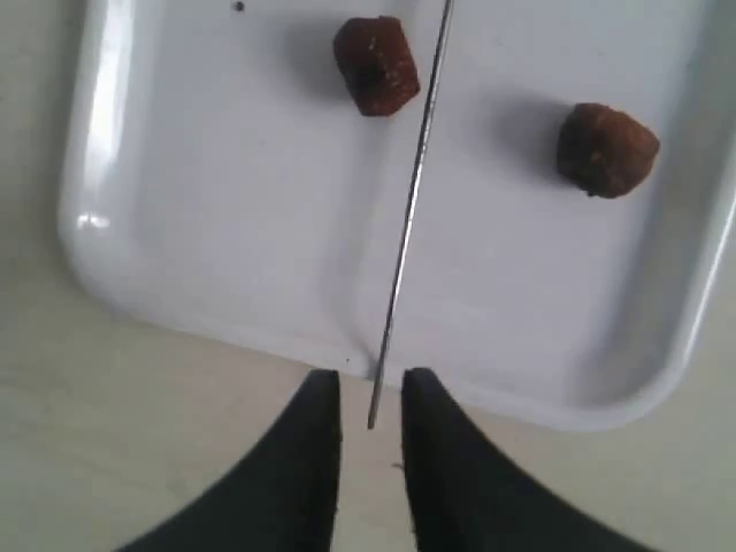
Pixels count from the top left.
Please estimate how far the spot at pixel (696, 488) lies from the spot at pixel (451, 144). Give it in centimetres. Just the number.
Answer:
13.0
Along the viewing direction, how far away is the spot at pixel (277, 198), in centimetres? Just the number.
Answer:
18.0
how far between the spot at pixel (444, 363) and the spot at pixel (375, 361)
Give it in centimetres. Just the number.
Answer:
2.2
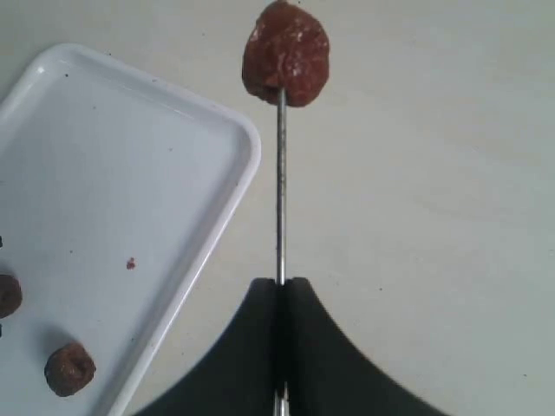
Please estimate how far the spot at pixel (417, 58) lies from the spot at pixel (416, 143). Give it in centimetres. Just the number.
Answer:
5.8
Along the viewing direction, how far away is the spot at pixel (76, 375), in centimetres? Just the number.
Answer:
23.0
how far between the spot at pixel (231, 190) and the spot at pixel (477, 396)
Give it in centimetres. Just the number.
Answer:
16.9
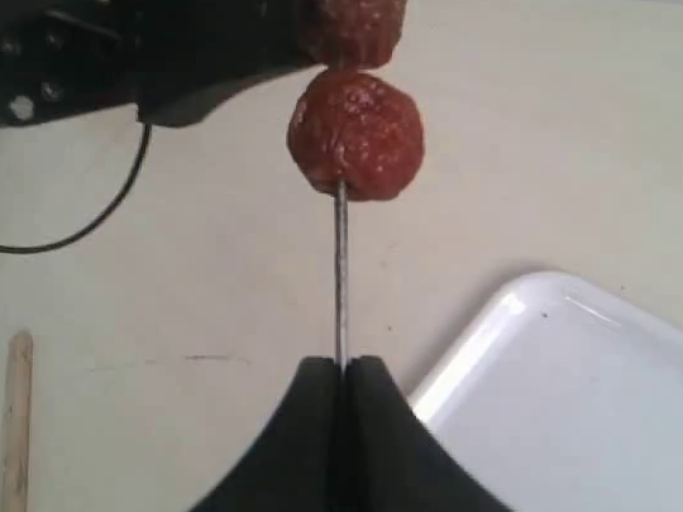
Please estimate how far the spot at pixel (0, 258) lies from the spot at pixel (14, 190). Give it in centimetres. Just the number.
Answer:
11.8
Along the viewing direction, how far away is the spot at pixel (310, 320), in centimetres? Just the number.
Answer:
39.5
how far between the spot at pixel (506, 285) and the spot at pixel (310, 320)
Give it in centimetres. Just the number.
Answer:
13.0
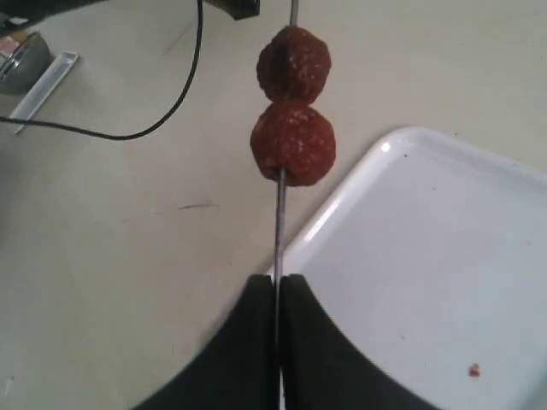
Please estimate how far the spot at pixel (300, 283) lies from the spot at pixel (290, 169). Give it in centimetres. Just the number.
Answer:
3.0
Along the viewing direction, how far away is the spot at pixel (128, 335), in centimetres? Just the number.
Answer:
40.5
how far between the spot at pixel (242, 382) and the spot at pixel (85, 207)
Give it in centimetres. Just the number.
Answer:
59.1
